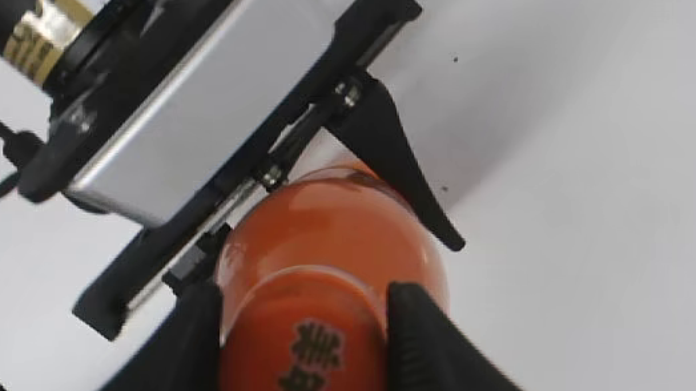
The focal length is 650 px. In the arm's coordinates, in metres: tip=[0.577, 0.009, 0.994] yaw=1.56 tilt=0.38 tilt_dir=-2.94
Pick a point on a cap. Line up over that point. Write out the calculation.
Cap: pixel (304, 367)
Going straight down, the gripper lands at: (306, 334)
Error right in the picture: about 0.001 m
Error up in the picture: about 0.000 m
Picture right, in the arm's axes = (cos(yaw), sin(yaw)) = (cos(1.56), sin(1.56)) = (0.011, 1.000)
Picture up, in the arm's axes = (-sin(yaw), cos(yaw)) = (-1.000, 0.011)
Move = error right * picture right + error up * picture up = 0.001 * (0.011, 1.000) + 0.000 * (-1.000, 0.011) = (0.000, 0.001) m
Target = tip + move = (0.577, 0.009) + (0.000, 0.001) = (0.577, 0.010) m
Distance to move = sqrt(0.000^2 + 0.001^2) = 0.001 m
Lined up before the move (within 0.02 m)? 0.001 < 0.02, so yes
